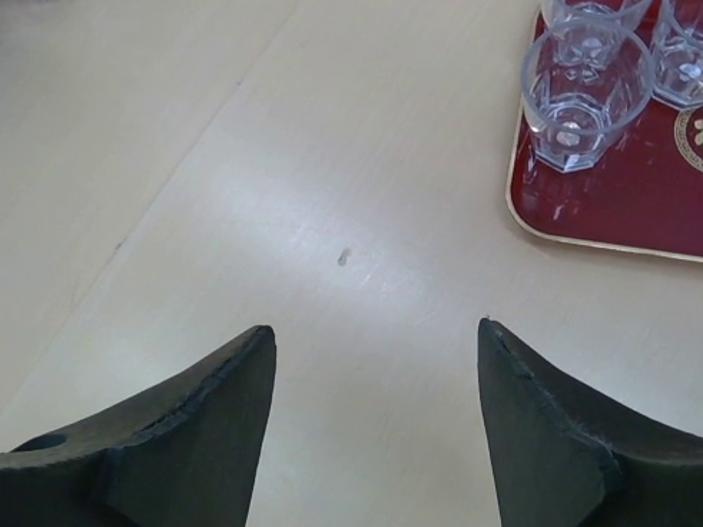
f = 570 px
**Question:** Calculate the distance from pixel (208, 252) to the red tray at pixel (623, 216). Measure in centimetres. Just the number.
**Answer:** 25.9

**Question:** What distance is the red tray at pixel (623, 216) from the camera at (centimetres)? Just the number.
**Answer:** 31.4

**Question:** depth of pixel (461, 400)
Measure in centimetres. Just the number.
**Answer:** 31.8

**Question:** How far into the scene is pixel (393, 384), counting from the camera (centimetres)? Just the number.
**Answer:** 33.0

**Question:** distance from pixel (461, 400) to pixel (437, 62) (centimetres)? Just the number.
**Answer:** 21.7

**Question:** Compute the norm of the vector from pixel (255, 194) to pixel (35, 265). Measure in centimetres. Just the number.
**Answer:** 16.7

